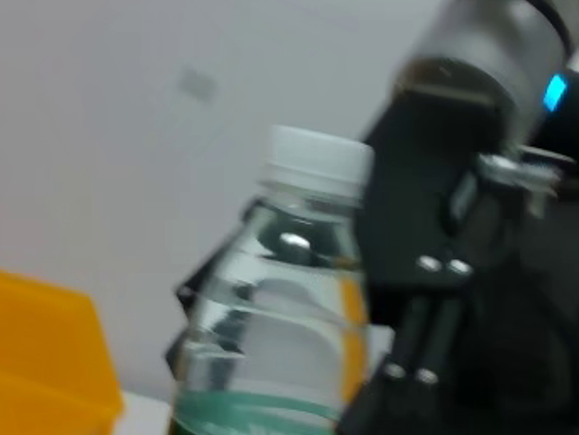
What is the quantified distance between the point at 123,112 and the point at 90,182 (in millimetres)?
66

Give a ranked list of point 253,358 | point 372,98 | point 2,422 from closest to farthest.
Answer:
point 253,358, point 2,422, point 372,98

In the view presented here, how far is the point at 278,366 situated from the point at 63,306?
28.0 cm

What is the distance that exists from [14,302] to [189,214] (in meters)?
0.267

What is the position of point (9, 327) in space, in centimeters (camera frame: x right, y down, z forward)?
(-16.8, 6.6, 60.7)

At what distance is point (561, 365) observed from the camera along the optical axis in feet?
7.405

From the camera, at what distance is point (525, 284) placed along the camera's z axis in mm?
2286

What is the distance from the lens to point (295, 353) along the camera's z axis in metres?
0.352

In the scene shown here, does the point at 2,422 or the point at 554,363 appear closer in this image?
the point at 2,422

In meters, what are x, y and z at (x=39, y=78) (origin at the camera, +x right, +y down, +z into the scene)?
(-0.208, -0.116, 0.852)

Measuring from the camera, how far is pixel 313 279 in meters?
0.357

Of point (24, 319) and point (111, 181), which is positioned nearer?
point (24, 319)

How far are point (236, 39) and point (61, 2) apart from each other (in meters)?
0.148

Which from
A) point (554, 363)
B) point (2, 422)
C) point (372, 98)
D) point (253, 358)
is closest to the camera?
point (253, 358)

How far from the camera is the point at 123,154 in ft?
2.802

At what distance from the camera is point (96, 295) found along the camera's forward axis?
0.867 metres

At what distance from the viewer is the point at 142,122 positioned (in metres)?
0.851

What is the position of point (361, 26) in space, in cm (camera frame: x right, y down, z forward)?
(5.7, -15.3, 83.3)

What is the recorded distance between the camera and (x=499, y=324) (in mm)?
2285

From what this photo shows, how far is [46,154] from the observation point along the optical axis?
858 mm

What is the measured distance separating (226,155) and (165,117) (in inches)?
2.35

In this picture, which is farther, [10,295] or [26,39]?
[26,39]

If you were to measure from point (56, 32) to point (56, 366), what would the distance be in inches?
13.78
